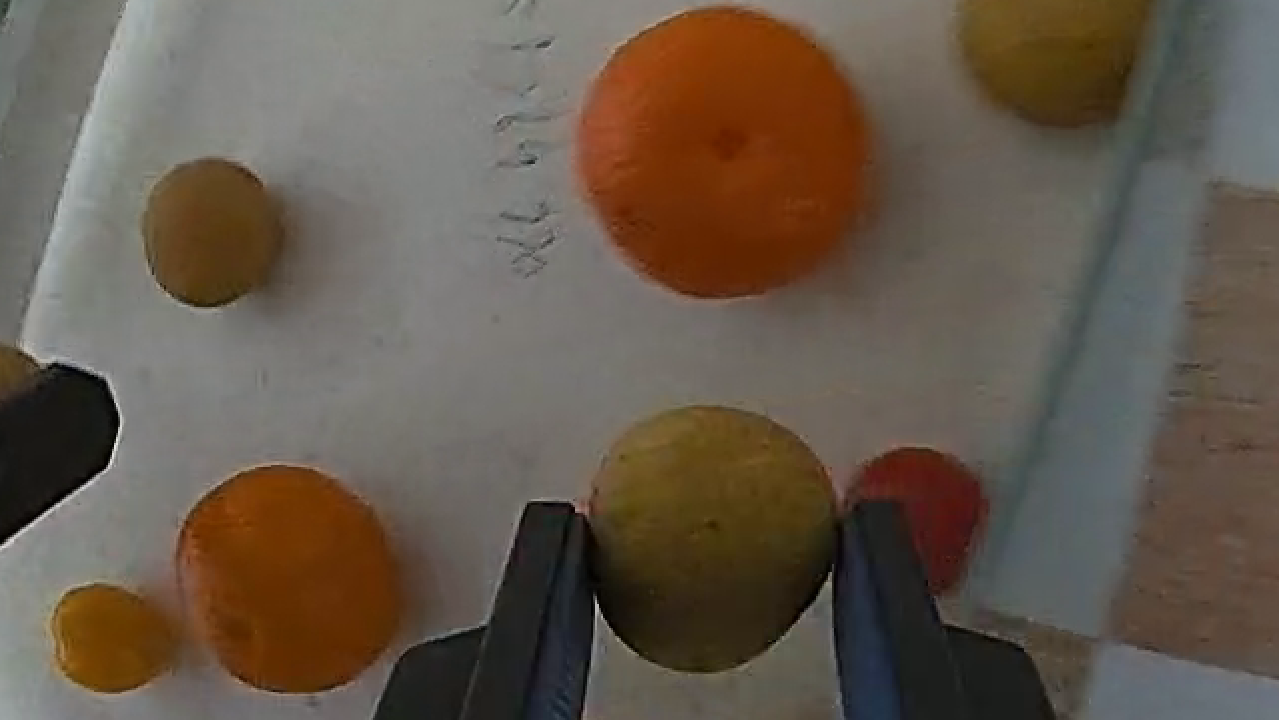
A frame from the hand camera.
Operator: After mirroring the image top-to-bottom, which would appear higher, the bigger orange seen at (718, 135) or the smaller orange seen at (285, 560)? Return JSON.
Robot: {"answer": "the smaller orange"}
Operator: If the arm picks up objects in order from the left of the image to the right, which does it grab first, the bigger orange seen at (718, 135) or the smaller orange seen at (285, 560)? Return JSON.
Robot: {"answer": "the smaller orange"}
Operator: To slide the bigger orange seen at (718, 135) until it touches the smaller orange seen at (285, 560), which way, left or right, must the bigger orange seen at (718, 135) be pushed as seen in the image? Return JSON.
Robot: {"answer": "left"}
